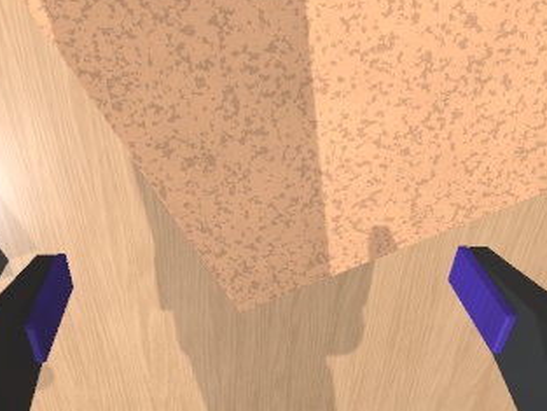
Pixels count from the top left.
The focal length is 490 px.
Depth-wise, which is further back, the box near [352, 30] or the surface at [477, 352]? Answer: The surface at [477, 352].
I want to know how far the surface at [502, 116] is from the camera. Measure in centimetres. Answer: 21.4 cm.
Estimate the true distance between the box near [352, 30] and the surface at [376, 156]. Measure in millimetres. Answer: 54 mm.
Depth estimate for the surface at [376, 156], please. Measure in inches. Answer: 8.6 in.
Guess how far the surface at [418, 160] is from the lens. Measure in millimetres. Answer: 221 mm.
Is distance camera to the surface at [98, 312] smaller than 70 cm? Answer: Yes.
